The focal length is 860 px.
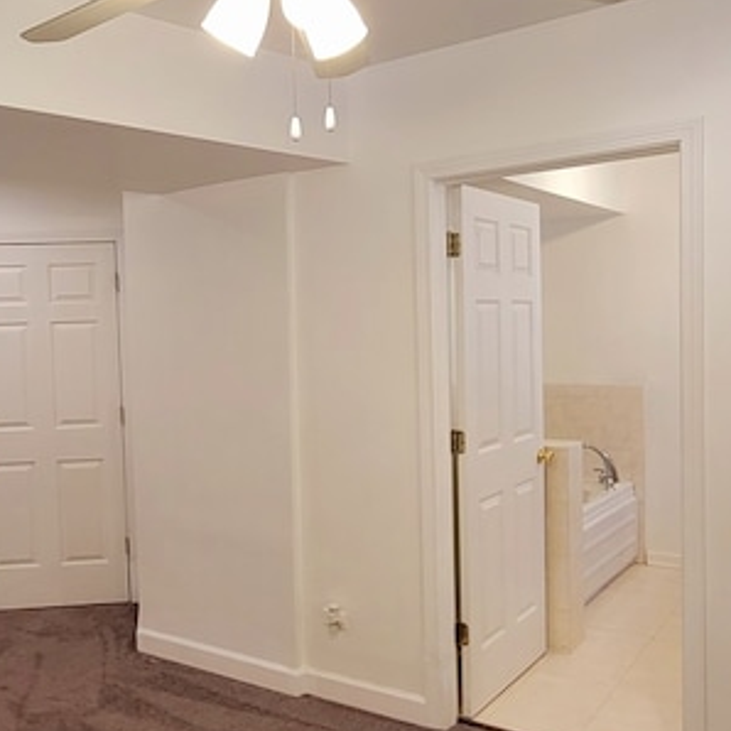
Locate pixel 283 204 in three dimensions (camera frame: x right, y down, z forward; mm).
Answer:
(-336, -628, 3346)

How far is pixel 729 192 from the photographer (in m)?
2.64

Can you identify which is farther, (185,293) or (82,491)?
(82,491)

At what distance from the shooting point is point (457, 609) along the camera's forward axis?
3271 millimetres

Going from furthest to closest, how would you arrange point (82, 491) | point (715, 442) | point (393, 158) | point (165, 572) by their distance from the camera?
point (82, 491)
point (165, 572)
point (393, 158)
point (715, 442)

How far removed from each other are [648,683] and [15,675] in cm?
264

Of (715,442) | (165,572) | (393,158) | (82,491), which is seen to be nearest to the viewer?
(715,442)

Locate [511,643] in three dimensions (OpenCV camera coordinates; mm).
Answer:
(573, 1142, 3622)

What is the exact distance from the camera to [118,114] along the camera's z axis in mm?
2419

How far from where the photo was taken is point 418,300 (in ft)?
10.3

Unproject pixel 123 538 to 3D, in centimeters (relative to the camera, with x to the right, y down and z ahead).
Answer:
(-133, 95, 454)

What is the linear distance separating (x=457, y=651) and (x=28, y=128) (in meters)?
2.37

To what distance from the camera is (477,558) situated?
332 centimetres

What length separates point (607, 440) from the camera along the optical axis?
225 inches

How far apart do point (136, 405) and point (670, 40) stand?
2.51 meters

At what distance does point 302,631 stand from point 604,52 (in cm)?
237

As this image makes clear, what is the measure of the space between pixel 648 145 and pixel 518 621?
1.98 metres

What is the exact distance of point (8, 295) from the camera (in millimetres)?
4310

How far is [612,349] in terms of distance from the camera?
225 inches

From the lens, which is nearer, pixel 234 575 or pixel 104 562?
pixel 234 575

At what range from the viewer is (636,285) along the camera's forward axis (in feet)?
18.3

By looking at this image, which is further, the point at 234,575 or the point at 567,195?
the point at 567,195

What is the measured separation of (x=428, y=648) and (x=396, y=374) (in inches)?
40.1
